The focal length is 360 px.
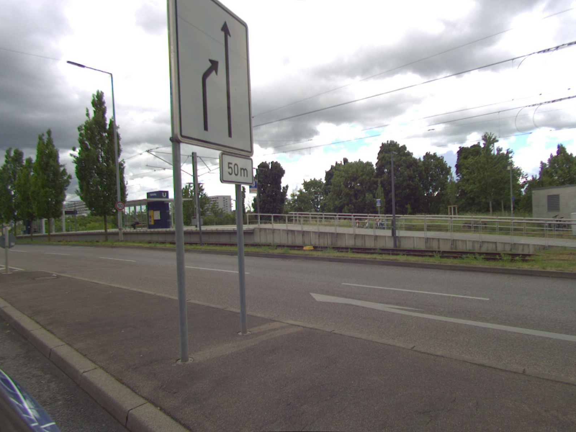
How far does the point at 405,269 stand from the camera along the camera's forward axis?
1018 centimetres

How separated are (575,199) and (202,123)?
101ft

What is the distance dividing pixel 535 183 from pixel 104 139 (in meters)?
38.7

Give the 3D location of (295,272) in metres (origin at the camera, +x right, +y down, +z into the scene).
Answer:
(0.21, 1.54, 10.02)

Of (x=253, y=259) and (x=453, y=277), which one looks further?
(x=253, y=259)

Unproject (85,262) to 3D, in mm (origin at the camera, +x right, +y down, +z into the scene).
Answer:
(-8000, 1779, 14628)

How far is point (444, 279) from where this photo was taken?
8.23 meters

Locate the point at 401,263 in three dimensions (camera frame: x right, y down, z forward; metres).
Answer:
(3.40, 1.38, 10.59)

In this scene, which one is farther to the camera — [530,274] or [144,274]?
[144,274]

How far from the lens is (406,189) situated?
41.9m

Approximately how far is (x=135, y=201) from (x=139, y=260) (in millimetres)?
20926

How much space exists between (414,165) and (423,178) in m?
1.90

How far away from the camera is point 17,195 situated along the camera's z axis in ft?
131

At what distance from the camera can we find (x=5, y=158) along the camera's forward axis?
40779mm

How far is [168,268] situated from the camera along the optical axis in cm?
1201

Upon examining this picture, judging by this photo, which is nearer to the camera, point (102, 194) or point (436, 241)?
point (436, 241)

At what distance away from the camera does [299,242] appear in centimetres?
2175

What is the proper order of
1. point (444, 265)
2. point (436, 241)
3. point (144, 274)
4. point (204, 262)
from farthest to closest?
point (436, 241) > point (204, 262) > point (144, 274) > point (444, 265)

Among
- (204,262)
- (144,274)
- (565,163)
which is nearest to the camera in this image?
(144,274)

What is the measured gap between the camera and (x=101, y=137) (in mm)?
26145

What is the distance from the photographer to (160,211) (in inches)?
1371

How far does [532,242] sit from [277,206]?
44.5m

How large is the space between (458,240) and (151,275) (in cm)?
1282
